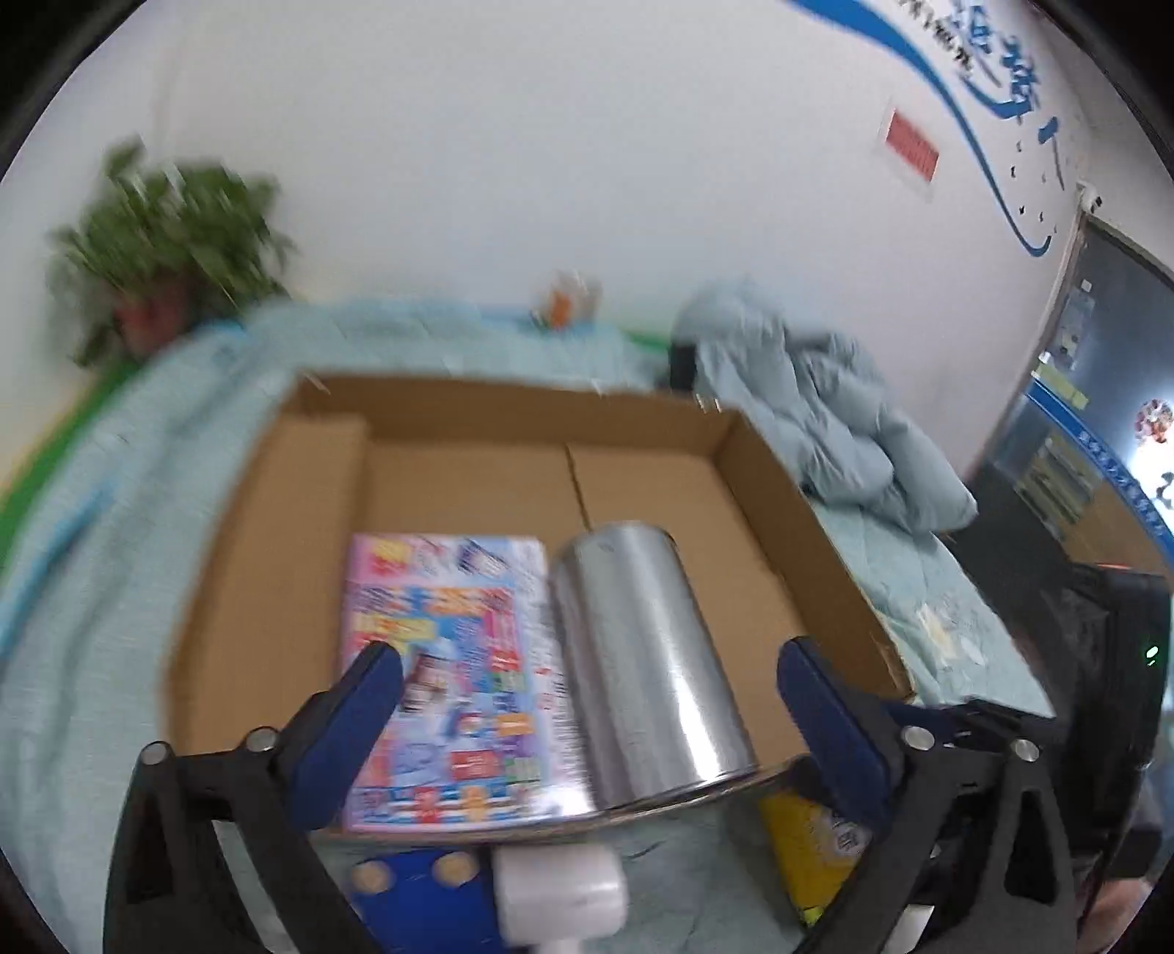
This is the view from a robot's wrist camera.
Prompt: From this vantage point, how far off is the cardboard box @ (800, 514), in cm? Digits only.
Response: 36.4

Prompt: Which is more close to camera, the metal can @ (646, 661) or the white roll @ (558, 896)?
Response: white roll

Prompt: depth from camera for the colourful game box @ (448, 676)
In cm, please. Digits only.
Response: 22.4

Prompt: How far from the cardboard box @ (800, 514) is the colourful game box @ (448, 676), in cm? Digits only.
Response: 30.9

